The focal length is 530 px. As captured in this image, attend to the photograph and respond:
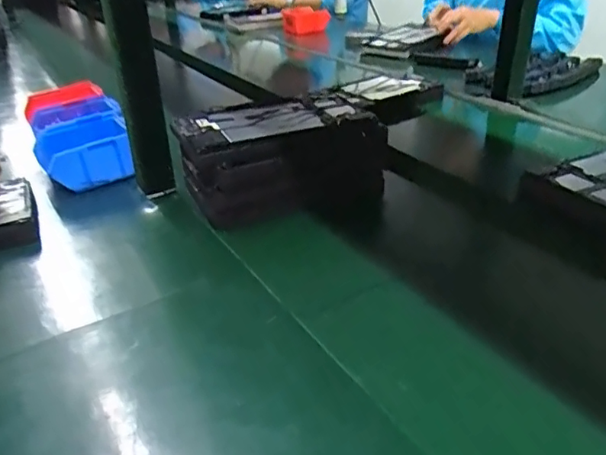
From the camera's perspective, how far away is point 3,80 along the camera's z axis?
122.4 cm

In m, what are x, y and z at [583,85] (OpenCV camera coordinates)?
(0.572, -0.289, 1.086)

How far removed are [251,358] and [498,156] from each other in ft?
2.568

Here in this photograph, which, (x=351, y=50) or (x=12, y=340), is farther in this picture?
(x=351, y=50)

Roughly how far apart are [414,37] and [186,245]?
1034 mm

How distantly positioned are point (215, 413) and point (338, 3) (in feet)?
4.457

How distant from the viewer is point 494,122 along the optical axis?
1015mm

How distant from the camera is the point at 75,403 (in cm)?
41.4

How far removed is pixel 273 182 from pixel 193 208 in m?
0.110

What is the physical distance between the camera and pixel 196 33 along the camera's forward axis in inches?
87.47

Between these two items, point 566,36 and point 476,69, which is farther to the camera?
point 566,36

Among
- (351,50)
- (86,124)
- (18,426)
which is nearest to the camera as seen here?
(18,426)

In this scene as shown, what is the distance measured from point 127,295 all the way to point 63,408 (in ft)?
0.462

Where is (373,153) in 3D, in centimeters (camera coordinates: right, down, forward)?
(9.4, -9.8, 71.0)

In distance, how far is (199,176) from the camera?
2.214 ft

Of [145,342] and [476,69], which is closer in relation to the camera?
[145,342]

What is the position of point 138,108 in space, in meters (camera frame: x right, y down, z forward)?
(-0.213, -0.153, 0.688)

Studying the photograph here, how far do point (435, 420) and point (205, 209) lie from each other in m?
0.377

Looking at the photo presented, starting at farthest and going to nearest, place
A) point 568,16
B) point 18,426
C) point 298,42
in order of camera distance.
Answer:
point 298,42, point 568,16, point 18,426

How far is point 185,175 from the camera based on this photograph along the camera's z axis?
74.8 centimetres

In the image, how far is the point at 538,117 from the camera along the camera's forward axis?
998 millimetres

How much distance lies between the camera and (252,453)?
0.369 m

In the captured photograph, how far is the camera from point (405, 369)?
44.9 centimetres
